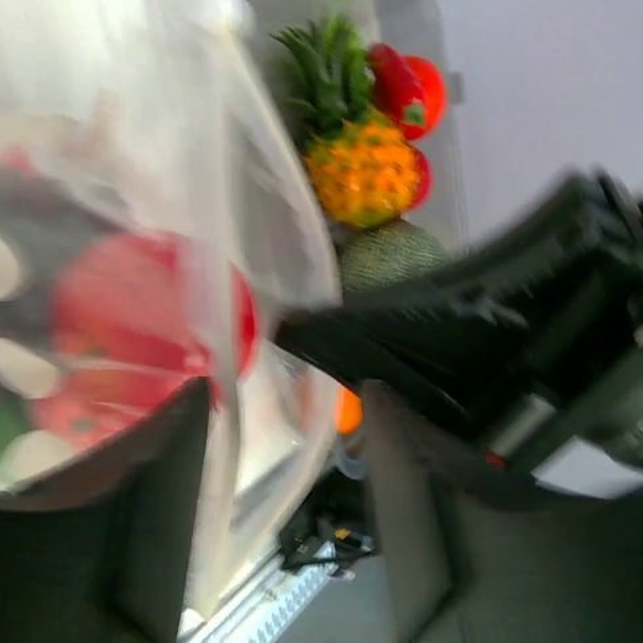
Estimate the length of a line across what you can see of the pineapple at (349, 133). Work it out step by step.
Actual size ≈ 17.9 cm
Opposite edges: (307, 28), (384, 221)
Apparent size = √((384 − 307)² + (221 − 28)²) = 208 px
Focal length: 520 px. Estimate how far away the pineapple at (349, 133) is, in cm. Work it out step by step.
Depth = focal length × actual size / apparent size = 520 × 17.9 / 208 = 44.8 cm
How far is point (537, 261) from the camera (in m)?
0.155
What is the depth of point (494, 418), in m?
0.176
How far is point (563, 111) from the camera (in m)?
0.599
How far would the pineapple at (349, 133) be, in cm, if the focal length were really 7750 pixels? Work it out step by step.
Depth = focal length × actual size / apparent size = 7750 × 17.9 / 208 = 666.9 cm
